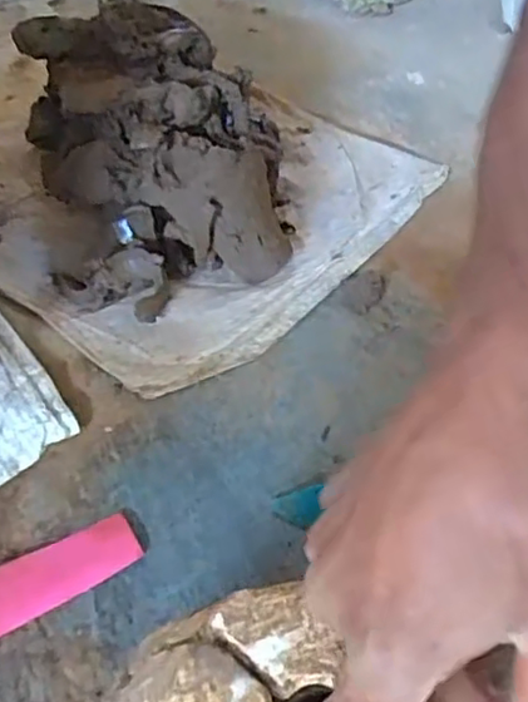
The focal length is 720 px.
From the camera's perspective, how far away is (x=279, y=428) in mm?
613

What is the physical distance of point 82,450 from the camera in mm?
601

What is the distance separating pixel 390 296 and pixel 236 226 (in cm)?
16.5

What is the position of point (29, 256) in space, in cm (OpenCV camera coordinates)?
(-24.0, -9.9, 75.9)

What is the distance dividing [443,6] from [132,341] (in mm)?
812

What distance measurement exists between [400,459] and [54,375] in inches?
18.68

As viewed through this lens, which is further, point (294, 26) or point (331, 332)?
point (294, 26)

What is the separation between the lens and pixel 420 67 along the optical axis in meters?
1.00

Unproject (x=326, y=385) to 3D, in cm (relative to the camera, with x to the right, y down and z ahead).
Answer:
(5.6, 3.0, 63.8)

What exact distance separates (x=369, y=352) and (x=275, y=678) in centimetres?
41.8

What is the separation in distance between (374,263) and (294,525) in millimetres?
300

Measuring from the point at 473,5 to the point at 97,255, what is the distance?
0.77 metres

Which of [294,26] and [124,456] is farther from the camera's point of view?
[294,26]

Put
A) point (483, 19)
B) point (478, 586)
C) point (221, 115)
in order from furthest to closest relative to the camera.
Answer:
point (483, 19) → point (221, 115) → point (478, 586)

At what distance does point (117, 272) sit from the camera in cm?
69.1

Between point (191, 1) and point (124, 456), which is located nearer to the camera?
point (124, 456)

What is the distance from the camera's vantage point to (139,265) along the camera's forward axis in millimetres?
693

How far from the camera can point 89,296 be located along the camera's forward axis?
69.6cm

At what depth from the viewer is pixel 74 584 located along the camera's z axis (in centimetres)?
52.8

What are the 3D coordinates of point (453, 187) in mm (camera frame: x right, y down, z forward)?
(220, -190, 814)

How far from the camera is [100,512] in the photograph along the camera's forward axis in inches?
22.30

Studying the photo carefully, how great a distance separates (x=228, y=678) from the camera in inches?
10.25

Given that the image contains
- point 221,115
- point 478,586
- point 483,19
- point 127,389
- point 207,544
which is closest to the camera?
point 478,586
